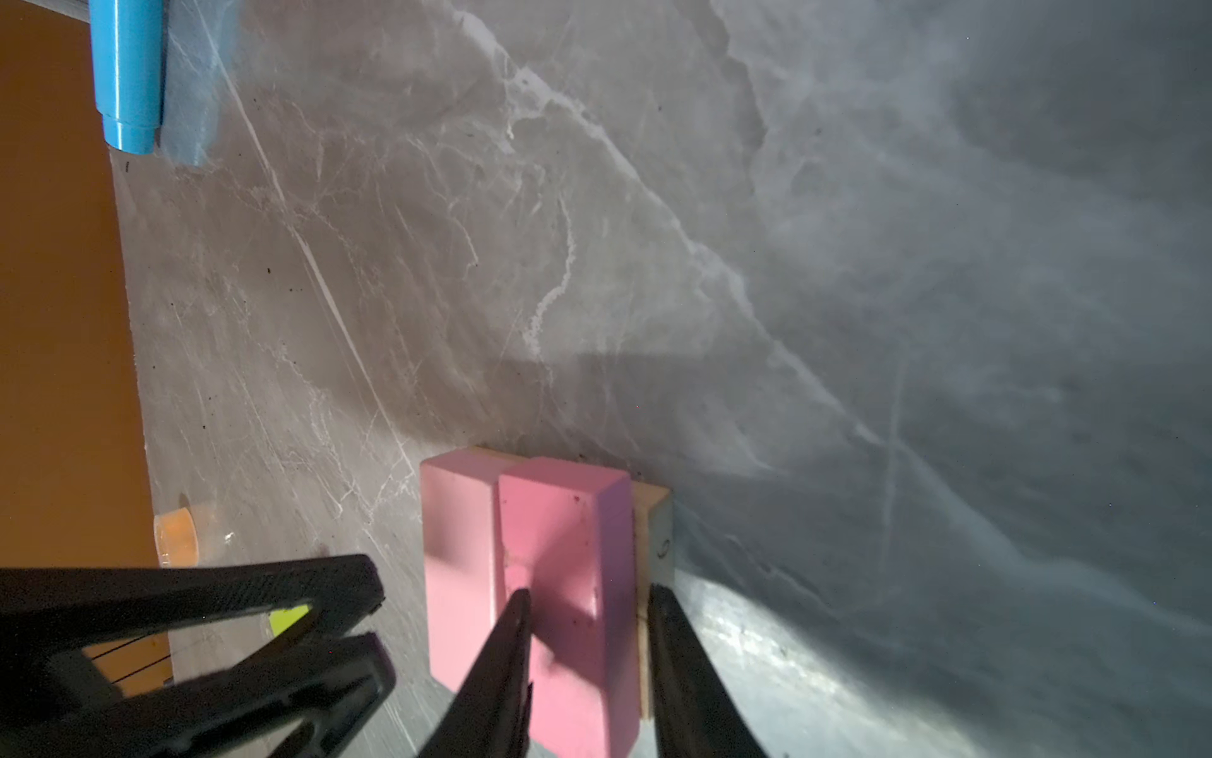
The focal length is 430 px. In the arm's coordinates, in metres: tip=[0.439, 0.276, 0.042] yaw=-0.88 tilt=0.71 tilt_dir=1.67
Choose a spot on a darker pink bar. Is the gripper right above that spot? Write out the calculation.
Darker pink bar: pixel (563, 524)
Going straight down, the gripper lands at: (587, 610)
Offset right in the picture ≈ -0.003 m
Offset up in the picture ≈ 0.020 m
Picture right, in the arm's axes = (cos(yaw), sin(yaw)) = (cos(-0.88), sin(-0.88)) = (0.637, -0.771)
Picture up, in the arm's axes = (-sin(yaw), cos(yaw)) = (0.771, 0.637)
Move = offset right × picture right + offset up × picture up = -0.003 × (0.637, -0.771) + 0.020 × (0.771, 0.637) = (0.014, 0.015) m
New position = tip + move = (0.439, 0.276) + (0.014, 0.015) = (0.453, 0.291) m
Distance to move = √(0.014² + 0.015²) = 0.021 m
Lined up (within 0.02 m)? 0.021 ≥ 0.02, so no
